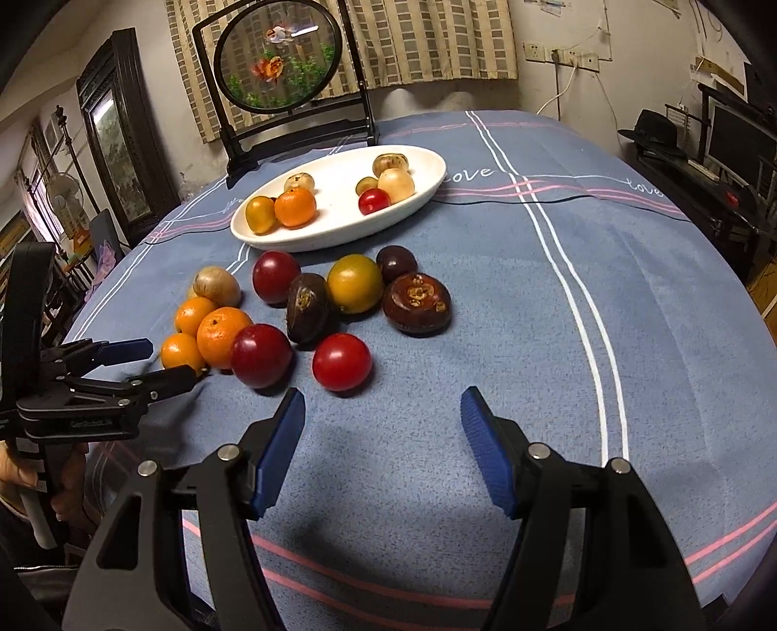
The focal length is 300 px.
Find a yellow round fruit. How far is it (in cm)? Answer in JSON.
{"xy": [354, 281], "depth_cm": 18.2}
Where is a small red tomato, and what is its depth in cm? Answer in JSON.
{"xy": [341, 360], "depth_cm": 14.8}
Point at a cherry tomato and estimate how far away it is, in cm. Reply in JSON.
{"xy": [373, 200], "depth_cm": 26.3}
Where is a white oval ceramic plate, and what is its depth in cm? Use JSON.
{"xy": [338, 172], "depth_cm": 39.4}
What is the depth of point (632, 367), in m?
0.124
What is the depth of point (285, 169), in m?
0.509
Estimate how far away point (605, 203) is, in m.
0.225
